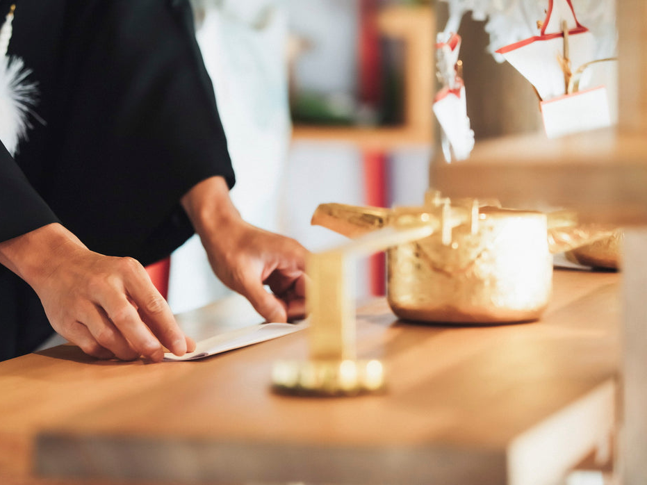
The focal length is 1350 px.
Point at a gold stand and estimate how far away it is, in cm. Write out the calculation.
Pixel: (341, 316)
Opposite edges: (306, 394), (397, 219)
Span in the image = √((397 − 306)² + (394 − 219)²) = 197 px
Actual span ≈ 14.9 cm
Distance from the camera = focal length × actual span / span in the image = 1350 × 14.9 / 197 = 102.1 cm
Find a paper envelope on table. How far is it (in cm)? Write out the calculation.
Pixel: (237, 340)
Opposite edges: (165, 358), (306, 322)
Span in the image = √((306 − 165)² + (358 − 322)²) = 146 px
Actual span ≈ 14.6 cm
Distance from the camera = focal length × actual span / span in the image = 1350 × 14.6 / 146 = 135.0 cm
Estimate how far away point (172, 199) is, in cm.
175.0
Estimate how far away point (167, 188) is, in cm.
175.2
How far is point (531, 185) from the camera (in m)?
0.907
